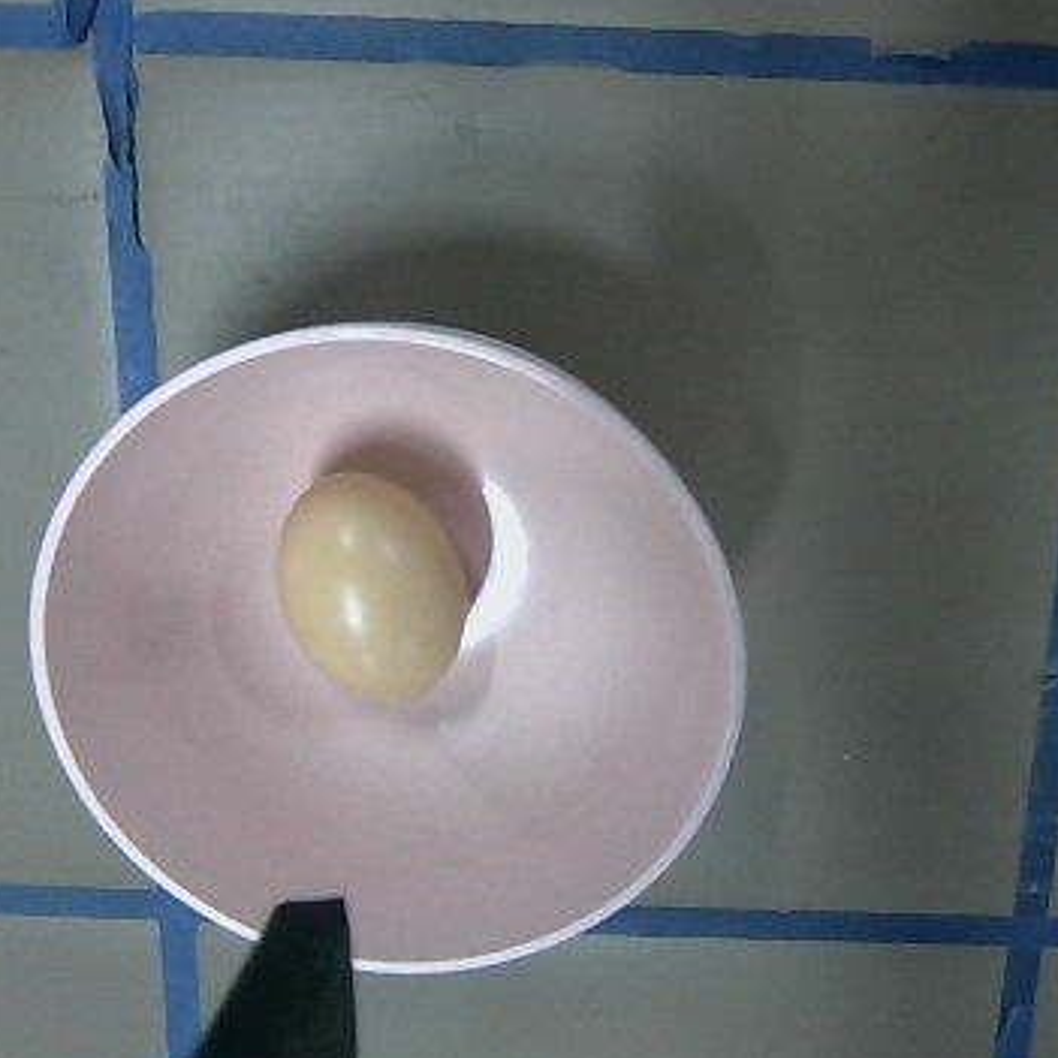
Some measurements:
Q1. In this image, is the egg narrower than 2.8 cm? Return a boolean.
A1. false

